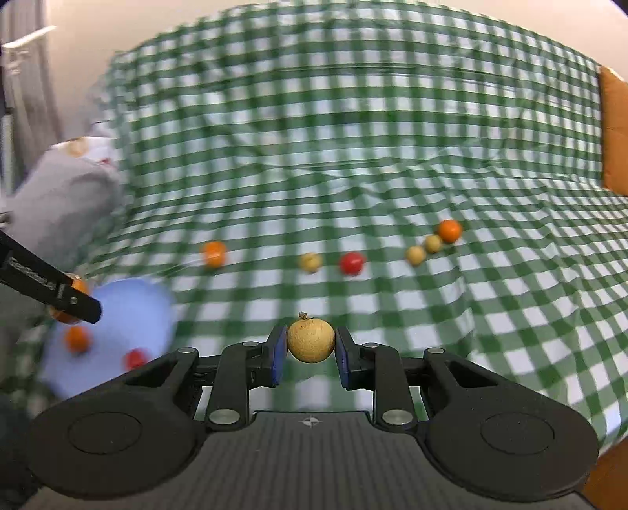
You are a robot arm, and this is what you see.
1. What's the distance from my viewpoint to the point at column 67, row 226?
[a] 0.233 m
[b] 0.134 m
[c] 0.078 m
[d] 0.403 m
[d] 0.403 m
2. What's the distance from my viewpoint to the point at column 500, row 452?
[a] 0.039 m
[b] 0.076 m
[a] 0.039 m
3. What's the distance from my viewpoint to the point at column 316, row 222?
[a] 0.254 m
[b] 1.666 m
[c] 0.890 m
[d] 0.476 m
[d] 0.476 m
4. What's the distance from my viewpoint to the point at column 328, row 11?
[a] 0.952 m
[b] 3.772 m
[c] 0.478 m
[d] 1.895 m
[c] 0.478 m
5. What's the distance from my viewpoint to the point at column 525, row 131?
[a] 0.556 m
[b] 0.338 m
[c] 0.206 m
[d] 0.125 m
[a] 0.556 m
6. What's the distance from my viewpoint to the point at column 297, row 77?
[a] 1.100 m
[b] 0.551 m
[b] 0.551 m
